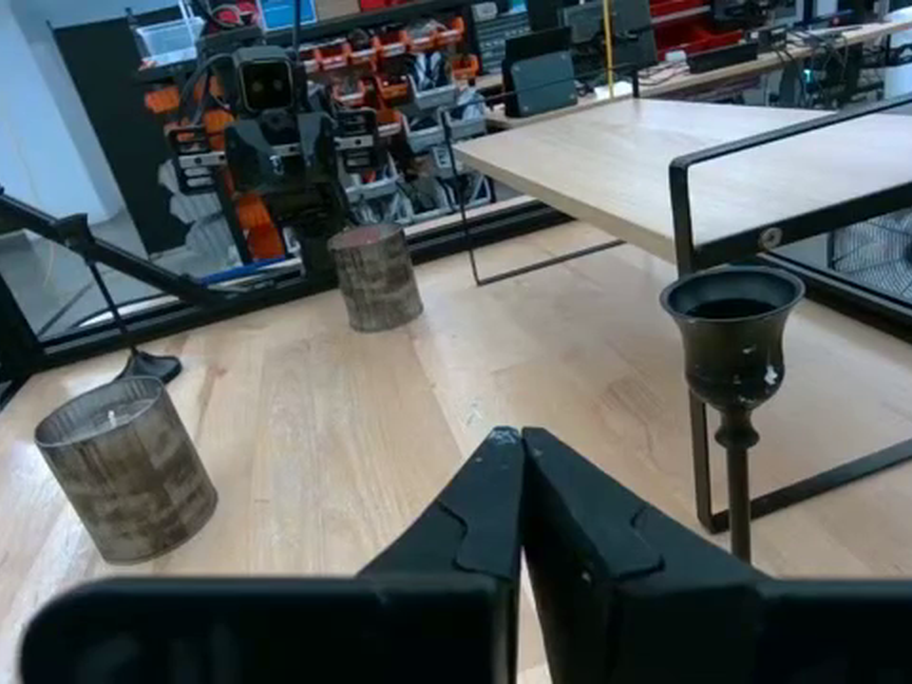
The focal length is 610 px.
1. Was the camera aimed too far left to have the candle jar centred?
no
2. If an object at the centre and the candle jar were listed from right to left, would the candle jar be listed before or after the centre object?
after
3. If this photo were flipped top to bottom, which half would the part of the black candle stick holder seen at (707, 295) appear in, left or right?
right
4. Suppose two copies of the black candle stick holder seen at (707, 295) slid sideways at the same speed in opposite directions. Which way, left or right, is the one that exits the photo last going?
left
